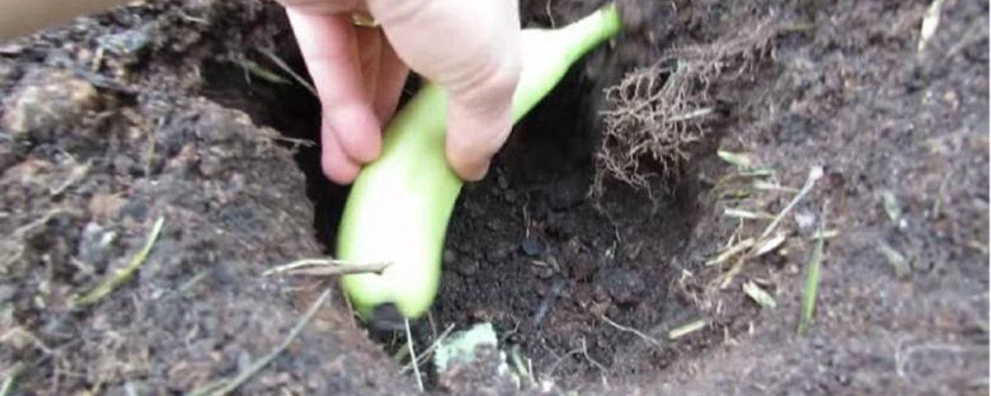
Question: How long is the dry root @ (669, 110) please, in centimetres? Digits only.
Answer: 8.4

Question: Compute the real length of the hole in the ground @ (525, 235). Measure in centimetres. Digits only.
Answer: 19.1

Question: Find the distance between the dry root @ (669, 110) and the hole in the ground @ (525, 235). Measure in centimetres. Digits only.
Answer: 7.6

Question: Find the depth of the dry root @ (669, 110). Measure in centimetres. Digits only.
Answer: 74.9

